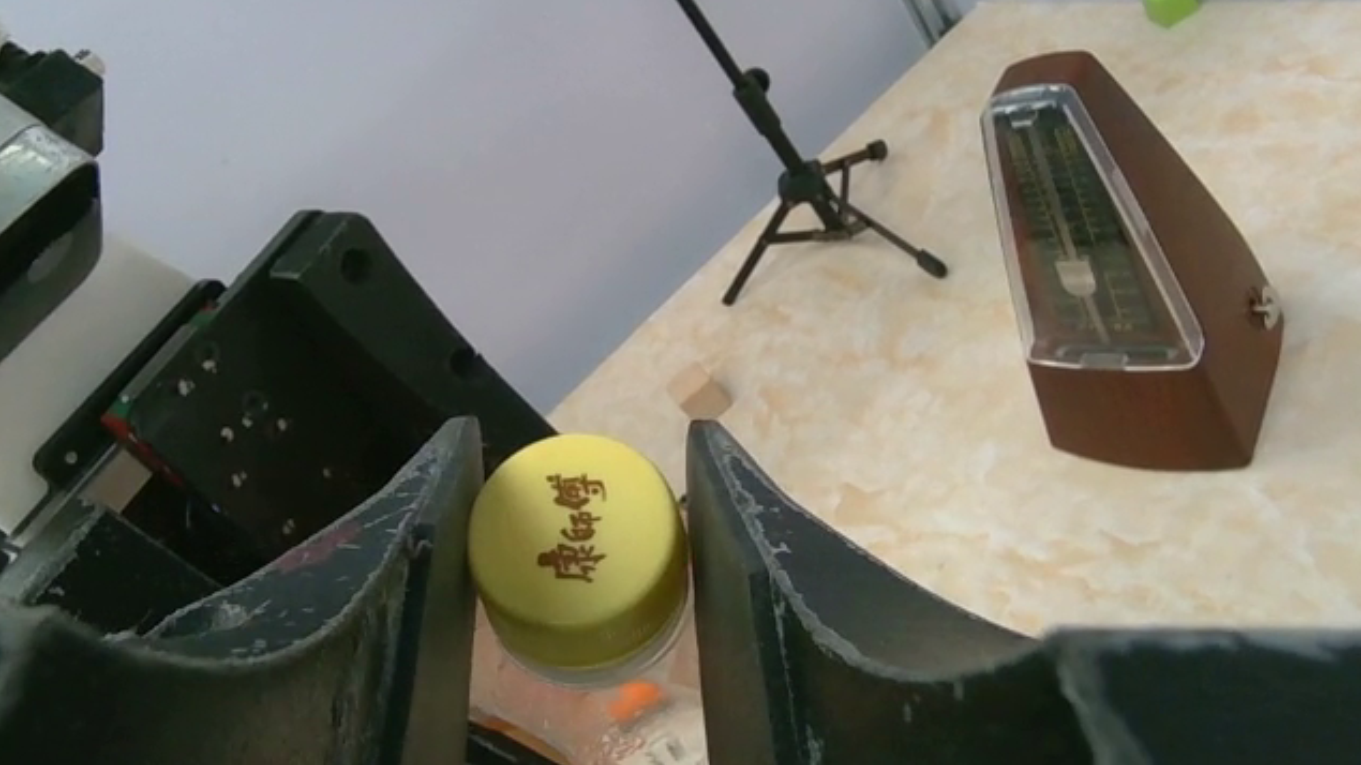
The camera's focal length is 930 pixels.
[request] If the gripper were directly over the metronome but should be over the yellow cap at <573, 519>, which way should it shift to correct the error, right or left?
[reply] left
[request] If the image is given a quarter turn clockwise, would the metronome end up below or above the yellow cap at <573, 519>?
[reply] below
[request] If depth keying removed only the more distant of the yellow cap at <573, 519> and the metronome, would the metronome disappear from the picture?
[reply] yes
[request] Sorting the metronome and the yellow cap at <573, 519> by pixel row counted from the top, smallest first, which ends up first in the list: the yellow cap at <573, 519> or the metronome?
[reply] the metronome
